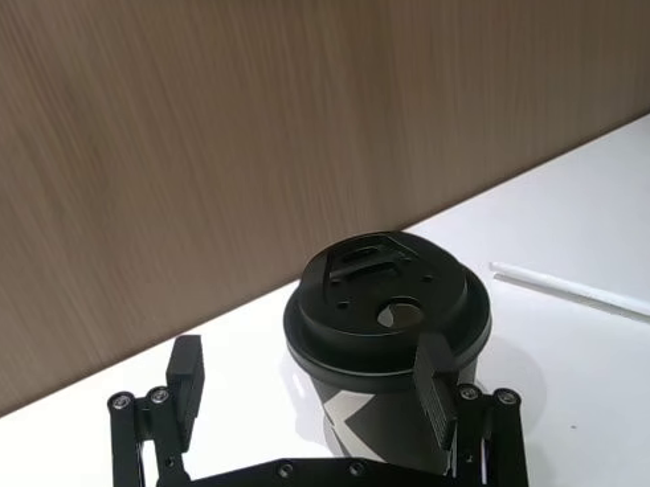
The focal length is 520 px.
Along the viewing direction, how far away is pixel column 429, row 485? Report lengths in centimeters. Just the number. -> 10.2
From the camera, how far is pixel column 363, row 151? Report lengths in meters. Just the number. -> 0.392
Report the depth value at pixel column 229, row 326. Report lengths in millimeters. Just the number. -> 406
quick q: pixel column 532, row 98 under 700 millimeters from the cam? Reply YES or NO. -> YES.
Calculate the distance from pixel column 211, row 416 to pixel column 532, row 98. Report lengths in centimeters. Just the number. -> 36.1
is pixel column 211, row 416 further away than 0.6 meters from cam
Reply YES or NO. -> NO.
